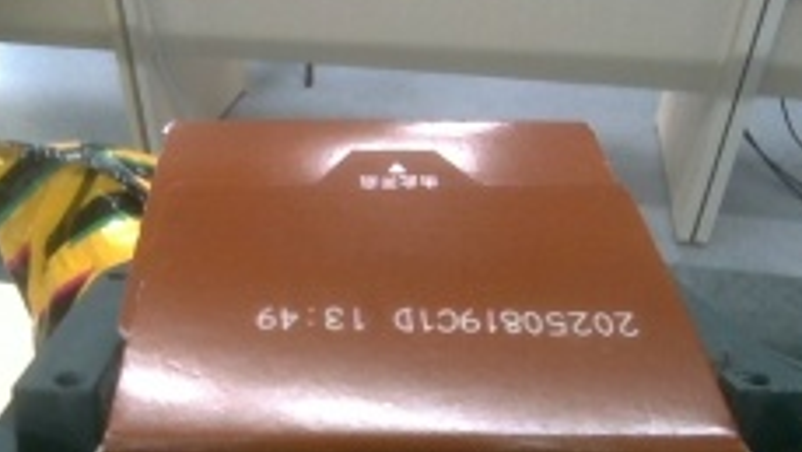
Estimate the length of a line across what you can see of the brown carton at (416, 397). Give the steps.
Real size ≈ 5.4 cm
Endpoints: (113, 397), (723, 397)
Size in the image = 723 - 113 = 610 px
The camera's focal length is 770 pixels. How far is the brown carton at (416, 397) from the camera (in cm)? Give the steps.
Distance = focal length × real size / size in the image = 770 × 5.4 / 610 = 6.8 cm
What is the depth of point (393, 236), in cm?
8.1
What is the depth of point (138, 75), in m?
1.597
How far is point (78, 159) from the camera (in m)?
0.212
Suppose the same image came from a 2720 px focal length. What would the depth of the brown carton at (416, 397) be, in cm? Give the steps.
Distance = focal length × real size / size in the image = 2720 × 5.4 / 610 = 24.1 cm
